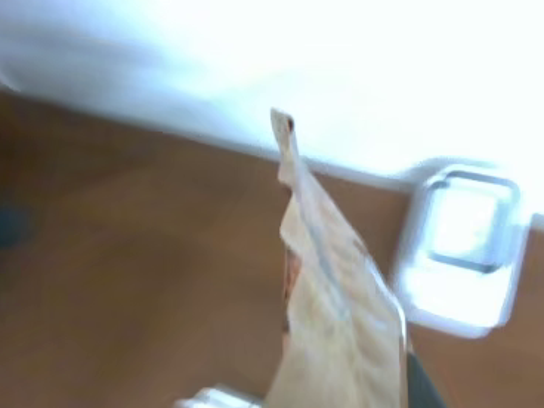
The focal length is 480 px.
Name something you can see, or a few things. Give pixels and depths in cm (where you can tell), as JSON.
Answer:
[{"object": "pouch", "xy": [331, 311]}, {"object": "scanner", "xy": [466, 244], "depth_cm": 38.8}]

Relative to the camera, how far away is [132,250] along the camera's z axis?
0.593 meters

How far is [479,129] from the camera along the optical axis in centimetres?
41.4

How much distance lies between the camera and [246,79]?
53.3 cm

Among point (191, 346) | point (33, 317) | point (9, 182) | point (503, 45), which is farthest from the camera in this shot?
point (9, 182)

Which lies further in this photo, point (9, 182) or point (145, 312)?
point (9, 182)

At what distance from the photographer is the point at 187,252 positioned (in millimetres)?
568

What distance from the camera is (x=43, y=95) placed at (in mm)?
833

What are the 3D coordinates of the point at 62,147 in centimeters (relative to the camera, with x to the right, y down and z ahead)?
(-30.0, -8.3, 75.5)

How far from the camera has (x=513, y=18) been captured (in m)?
0.315

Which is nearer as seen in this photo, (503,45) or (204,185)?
(503,45)

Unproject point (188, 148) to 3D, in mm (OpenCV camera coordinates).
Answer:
(-109, -75, 674)

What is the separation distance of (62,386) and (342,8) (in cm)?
44.9

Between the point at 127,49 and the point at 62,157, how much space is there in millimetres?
218

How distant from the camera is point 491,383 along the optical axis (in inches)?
15.16

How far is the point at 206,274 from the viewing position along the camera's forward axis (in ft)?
1.777

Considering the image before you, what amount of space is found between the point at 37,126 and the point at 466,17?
26.96 inches

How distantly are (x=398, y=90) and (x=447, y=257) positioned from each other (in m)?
0.158
